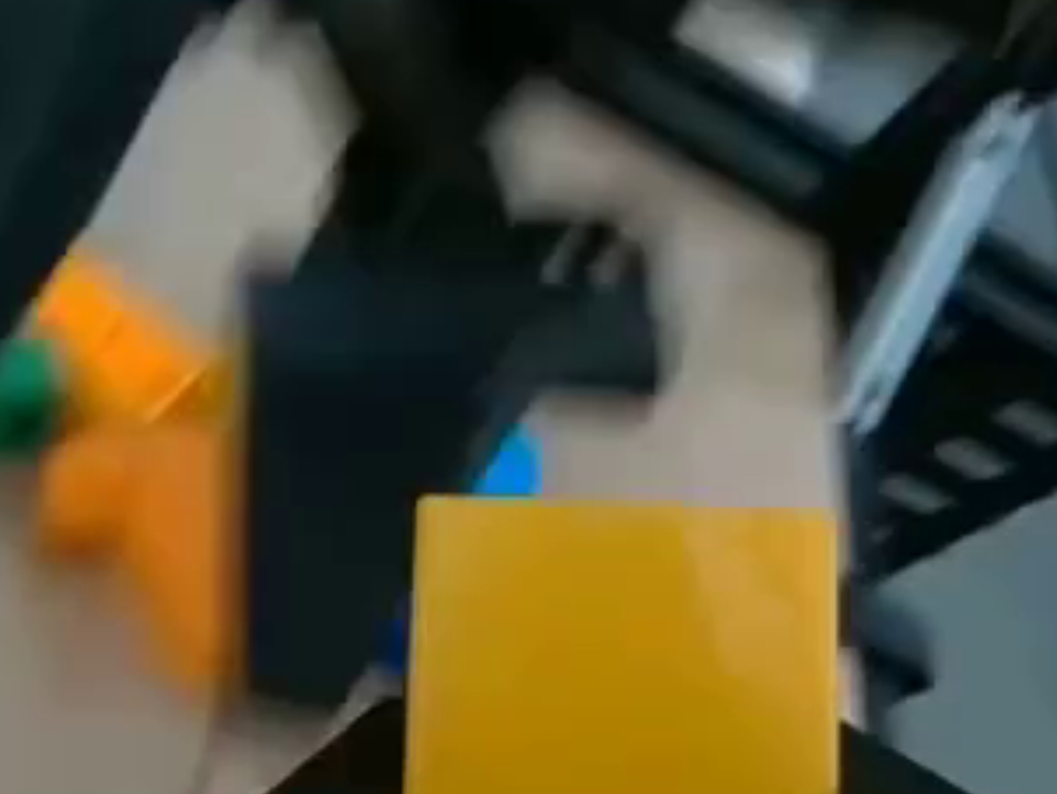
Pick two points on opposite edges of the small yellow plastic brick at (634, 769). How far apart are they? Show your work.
True size ~ 3.1 cm
Edge pixels: (407, 765), (838, 774)
Size in the image = sqrt((838 - 407)**2 + (774 - 765)**2) = 431 px
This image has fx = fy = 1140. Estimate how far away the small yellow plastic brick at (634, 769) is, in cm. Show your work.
Distance from the camera = focal length * true size / size in the image = 1140 * 3.1 / 431 = 8.2 cm
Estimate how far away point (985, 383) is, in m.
0.612
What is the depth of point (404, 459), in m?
0.148
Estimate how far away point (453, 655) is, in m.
0.083
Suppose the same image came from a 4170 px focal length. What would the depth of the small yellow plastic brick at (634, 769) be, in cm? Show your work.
Distance from the camera = focal length * true size / size in the image = 4170 * 3.1 / 431 = 30.0 cm
